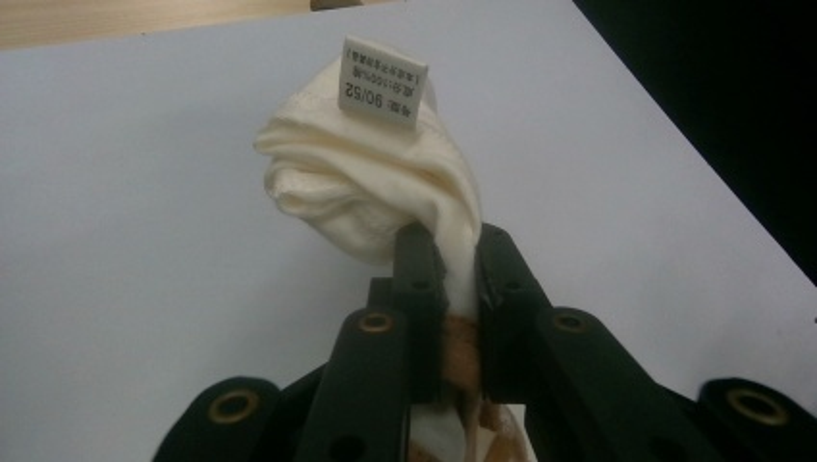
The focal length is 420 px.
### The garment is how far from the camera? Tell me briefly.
Its depth is about 94 mm.

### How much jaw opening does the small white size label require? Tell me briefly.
20 mm wide.

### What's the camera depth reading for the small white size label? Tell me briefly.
97 mm from the camera.

